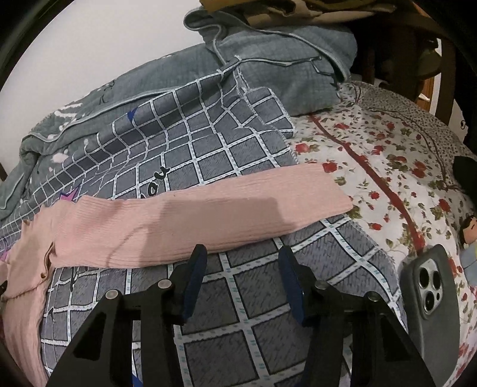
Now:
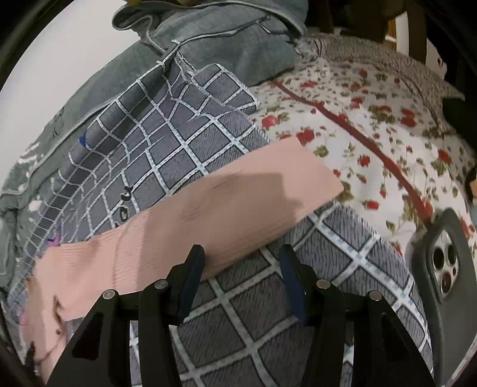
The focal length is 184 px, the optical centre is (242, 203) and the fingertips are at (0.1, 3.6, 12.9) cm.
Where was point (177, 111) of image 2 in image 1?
[223, 119]
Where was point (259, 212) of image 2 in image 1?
[280, 211]
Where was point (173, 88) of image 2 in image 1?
[225, 98]
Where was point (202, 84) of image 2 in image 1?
[252, 102]
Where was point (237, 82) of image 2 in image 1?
[281, 109]
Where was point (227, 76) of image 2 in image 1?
[274, 102]
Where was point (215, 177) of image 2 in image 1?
[246, 179]
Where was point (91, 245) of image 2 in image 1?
[113, 205]
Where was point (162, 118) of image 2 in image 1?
[207, 121]
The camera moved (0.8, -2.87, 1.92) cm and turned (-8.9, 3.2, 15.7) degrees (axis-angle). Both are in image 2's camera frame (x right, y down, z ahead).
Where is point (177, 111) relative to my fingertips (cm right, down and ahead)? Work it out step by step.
Same point in image 1: (223, 119)
Lens distortion: too large to triangulate
Depth by eye ≈ 24.1 cm
Right of the camera ≈ -9.8 cm
Down from the camera ≈ -13.9 cm
From the fingertips = (right, down, depth) - fingertips = (-9.8, -13.9, 24.1) - (0.1, 3.6, 12.9) = (-9.9, -17.5, 11.2) cm
Is that point where the fingertips would close? no
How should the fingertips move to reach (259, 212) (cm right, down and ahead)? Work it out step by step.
Same point in image 1: (280, 211)
Lens distortion: small
Corrected for the turn = (280, 211) rotated by (8.9, -3.2, -15.7) degrees = (267, 174)
Disparity in y = 174 - 212 = -38 px
Pixels from centre = 174 - 203 = -29 px
Depth = (focal length · move down - pixels from centre · move ahead) / disparity = (184 · (-2.87) - (-29) · 1.92) / (-38) = (-528.08 - (-55.68)) / (-38) = -472.4 / (-38) = 12.4 cm
Right of the camera = (x - centre x) · depth / focal length = (259 - 242) · 12.4 / 184 = 1.1 cm
Down from the camera = (y - centre y) · depth / focal length = (212 - 203) · 12.4 / 184 = 0.6 cm
From the fingertips = (right, down, depth) - fingertips = (1.1, 0.6, 12.4) - (0.1, 3.6, 12.9) = (1.0, -3.0, -0.5) cm
Is that point where the fingertips would close? no
